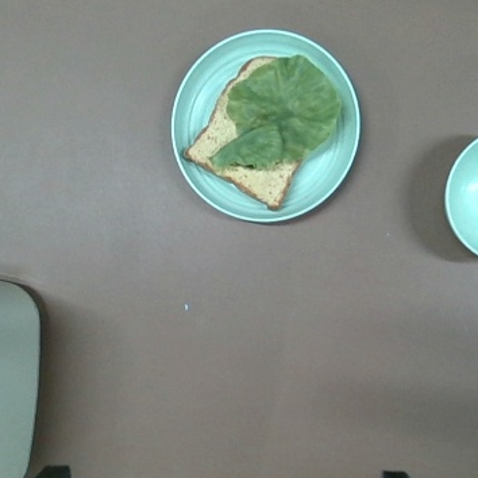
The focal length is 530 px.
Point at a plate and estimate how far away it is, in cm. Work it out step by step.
Position in the image: (326, 166)
Edges: (266, 30), (266, 222)
Size in the image = 222 - 30 = 192 px
True size ~ 20.1 cm
Depth = focal length * true size / size in the image = 530 * 20.1 / 192 = 55.5 cm
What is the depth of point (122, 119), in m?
0.580
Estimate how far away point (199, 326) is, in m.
0.593
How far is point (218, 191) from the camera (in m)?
0.573
